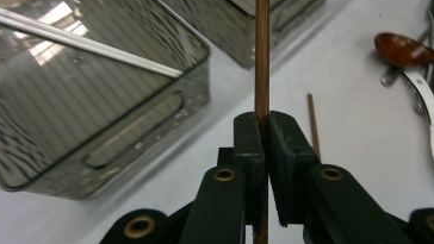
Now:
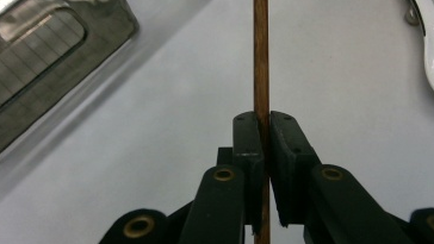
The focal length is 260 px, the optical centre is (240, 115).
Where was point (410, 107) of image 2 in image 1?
[420, 181]
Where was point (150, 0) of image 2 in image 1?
[219, 77]
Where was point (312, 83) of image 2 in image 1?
[343, 155]
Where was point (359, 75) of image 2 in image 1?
[380, 151]
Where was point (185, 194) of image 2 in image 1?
hidden
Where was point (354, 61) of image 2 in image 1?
[376, 139]
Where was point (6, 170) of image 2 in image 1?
[98, 204]
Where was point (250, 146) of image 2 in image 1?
on the gripper
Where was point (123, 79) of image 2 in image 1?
[195, 137]
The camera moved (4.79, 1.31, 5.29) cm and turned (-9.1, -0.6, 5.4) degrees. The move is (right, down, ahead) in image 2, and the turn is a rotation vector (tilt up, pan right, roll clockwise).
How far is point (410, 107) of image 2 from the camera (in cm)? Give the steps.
In image 1: (420, 181)
Lens distortion: small
Without the rotation = (420, 181) rotated by (9.1, 0.6, -5.4) degrees = (423, 122)
Disparity in y = 122 − 107 = 15 px
Pixels from centre = 122 − 115 = 7 px
Depth = (focal length × move down − pixels from centre × move ahead) ÷ disparity = (260 × 1.31 − 7 × 5.29) ÷ 15 = (340.6 − 37.03) ÷ 15 = 303.57 ÷ 15 = 20.2 cm
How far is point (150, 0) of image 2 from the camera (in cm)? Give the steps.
In image 1: (219, 77)
Lens distortion: small
Without the rotation = (219, 77) rotated by (9.1, 0.6, -5.4) degrees = (215, 36)
Disparity in x = 215 − 150 = 65 px
Pixels from centre = 215 − 240 = -25 px
Depth = (focal length × move right − pixels from centre × move ahead) ÷ disparity = (260 × 4.79 − (-25) × 5.29) ÷ 65 = (1245.4 − (-132.25)) ÷ 65 = 1377.65 ÷ 65 = 21.2 cm
